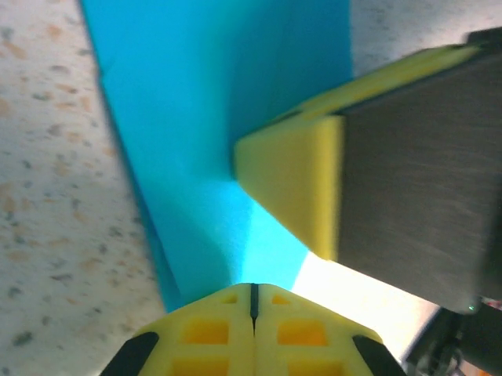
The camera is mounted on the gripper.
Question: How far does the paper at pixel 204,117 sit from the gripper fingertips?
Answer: From the fingertips, the distance to the paper at pixel 204,117 comes to 2.2in.

